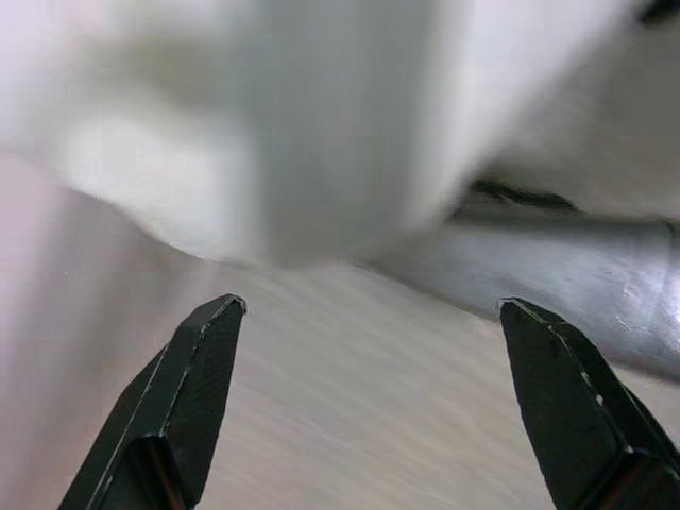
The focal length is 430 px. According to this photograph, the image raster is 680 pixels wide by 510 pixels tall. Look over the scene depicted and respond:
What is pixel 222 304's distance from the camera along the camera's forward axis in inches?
3.90

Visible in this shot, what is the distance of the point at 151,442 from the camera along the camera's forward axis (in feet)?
0.22

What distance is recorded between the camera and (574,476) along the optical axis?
7.6 cm

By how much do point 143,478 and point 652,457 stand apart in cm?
7.8

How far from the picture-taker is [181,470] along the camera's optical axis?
0.07 m

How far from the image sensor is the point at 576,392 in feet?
0.26

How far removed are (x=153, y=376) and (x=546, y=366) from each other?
0.252 ft

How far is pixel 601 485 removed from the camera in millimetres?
70

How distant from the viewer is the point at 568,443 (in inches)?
3.09

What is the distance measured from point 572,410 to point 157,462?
0.239 ft

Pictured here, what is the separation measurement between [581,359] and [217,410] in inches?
2.91

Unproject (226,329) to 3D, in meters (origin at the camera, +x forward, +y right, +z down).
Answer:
(0.099, -0.027, 0.018)

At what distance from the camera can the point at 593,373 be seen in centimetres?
7.7

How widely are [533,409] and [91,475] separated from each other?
0.273 ft

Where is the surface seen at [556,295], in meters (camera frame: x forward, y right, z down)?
(0.156, 0.078, 0.016)

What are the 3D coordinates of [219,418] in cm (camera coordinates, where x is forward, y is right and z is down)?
(9.3, -2.7, 3.6)

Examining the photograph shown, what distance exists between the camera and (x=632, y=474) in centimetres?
6.5
